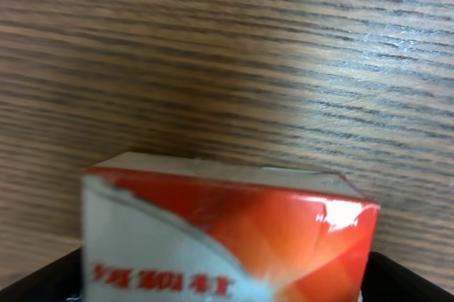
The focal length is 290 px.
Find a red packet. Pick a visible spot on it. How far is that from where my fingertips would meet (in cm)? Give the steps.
Where the fingertips would meet: at (227, 262), depth ≈ 9.5 cm
Red packet: at (222, 240), depth ≈ 6.9 cm
Forward = object depth - fingertip depth = 6.9 - 9.5 = -2.6 cm
Right of the fingertips ≈ -0.1 cm
Down from the fingertips ≈ -1.4 cm
Total distance = √(forward² + right² + down²) = √((-2.6)² + (-0.1)² + (-1.4)²) = 3.0 cm
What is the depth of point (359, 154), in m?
0.09
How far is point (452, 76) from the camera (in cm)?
8.2
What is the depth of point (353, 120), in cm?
8.8
